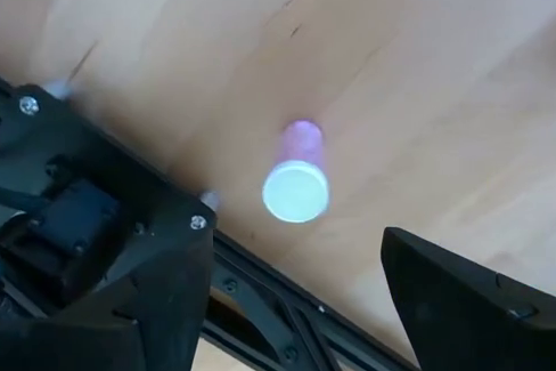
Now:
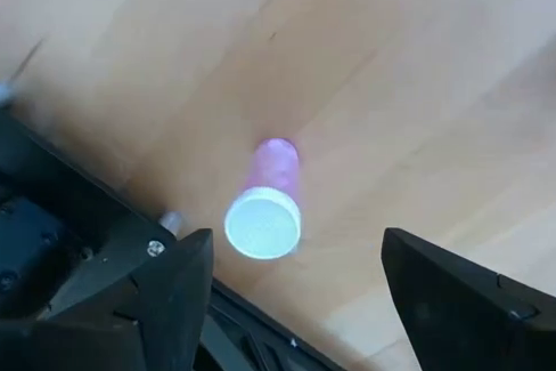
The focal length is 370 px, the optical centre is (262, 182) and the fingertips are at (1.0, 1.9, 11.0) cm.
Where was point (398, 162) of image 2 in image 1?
[411, 138]
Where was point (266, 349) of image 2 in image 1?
[297, 313]
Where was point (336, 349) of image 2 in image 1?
[361, 314]
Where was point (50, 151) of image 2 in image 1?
[108, 139]
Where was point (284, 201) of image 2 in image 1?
[313, 171]
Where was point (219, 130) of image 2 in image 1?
[251, 114]
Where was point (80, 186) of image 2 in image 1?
[133, 168]
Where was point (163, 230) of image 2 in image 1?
[204, 206]
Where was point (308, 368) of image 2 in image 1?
[336, 331]
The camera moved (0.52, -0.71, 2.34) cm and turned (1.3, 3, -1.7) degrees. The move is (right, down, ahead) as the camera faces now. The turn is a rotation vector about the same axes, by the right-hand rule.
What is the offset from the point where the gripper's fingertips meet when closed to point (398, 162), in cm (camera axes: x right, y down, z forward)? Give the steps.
Same point in image 1: (411, 138)
Lens distortion: small
Without the rotation = (411, 138) rotated by (-1.3, -3, 1.7) degrees = (390, 151)
Shift in y = 151 - 162 = -11 px
Pixels from centre = 151 - 182 = -31 px
Depth = (focal length × move down - pixels from centre × move ahead) / shift = (370 × (-0.71) - (-31) × 2.34) / (-11) = (-262.7 - (-72.54)) / (-11) = -190.16 / (-11) = 17.3 cm
Right of the camera = (x - centre x) × depth / focal length = (398 - 262) × 17.3 / 370 = 6.4 cm
Down from the camera = (y - centre y) × depth / focal length = (162 - 182) × 17.3 / 370 = -0.9 cm
Offset = (right, down, depth) - fingertips = (6.4, -0.9, 17.3) - (1.0, 1.9, 11.0) = (5.4, -2.8, 6.3) cm
Between the fingers? no
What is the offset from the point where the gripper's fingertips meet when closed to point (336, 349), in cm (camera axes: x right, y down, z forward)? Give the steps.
Same point in image 1: (361, 314)
Lens distortion: small
Without the rotation = (361, 314) rotated by (-1.3, -3, 1.7) degrees = (337, 324)
Shift in y = 324 - 349 = -25 px
Pixels from centre = 324 - 182 = 142 px
Depth = (focal length × move down - pixels from centre × move ahead) / shift = (370 × (-0.71) - 142 × 2.34) / (-25) = (-262.7 - 332.28) / (-25) = -594.98 / (-25) = 23.8 cm
Right of the camera = (x - centre x) × depth / focal length = (336 - 262) × 23.8 / 370 = 4.8 cm
Down from the camera = (y - centre y) × depth / focal length = (349 - 182) × 23.8 / 370 = 10.7 cm
Offset = (right, down, depth) - fingertips = (4.8, 10.7, 23.8) - (1.0, 1.9, 11.0) = (3.8, 8.8, 12.8) cm
Between the fingers? no
